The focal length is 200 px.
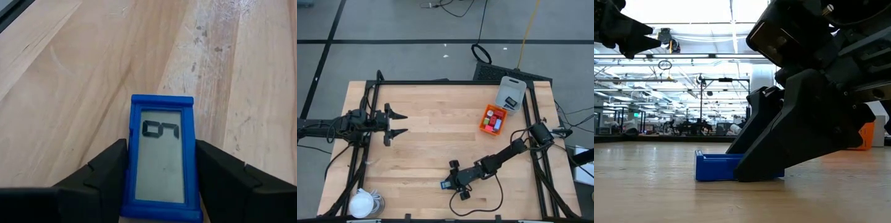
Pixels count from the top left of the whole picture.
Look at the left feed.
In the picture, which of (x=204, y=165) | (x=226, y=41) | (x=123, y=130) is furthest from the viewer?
(x=226, y=41)

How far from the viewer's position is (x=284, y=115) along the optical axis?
4.44 inches

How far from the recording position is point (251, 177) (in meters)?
0.065

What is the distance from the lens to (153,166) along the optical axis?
95mm

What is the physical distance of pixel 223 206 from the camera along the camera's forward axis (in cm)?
7.3

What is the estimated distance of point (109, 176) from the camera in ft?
0.222

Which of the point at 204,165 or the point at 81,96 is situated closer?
the point at 204,165

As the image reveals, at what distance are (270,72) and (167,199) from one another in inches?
3.89

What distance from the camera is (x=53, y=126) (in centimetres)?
11.0

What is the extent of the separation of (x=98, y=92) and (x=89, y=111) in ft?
0.045

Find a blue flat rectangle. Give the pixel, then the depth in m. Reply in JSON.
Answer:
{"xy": [161, 157], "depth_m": 0.097}

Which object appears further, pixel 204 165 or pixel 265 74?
pixel 265 74

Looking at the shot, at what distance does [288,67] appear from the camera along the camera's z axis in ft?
0.421

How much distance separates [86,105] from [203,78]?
2.87 inches

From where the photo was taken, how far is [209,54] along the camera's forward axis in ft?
0.440

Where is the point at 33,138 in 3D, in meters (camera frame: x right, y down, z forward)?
(-0.063, 0.015, 0.107)

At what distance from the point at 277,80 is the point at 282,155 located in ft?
0.154

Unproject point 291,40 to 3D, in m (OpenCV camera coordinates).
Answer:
(0.096, -0.048, 0.139)
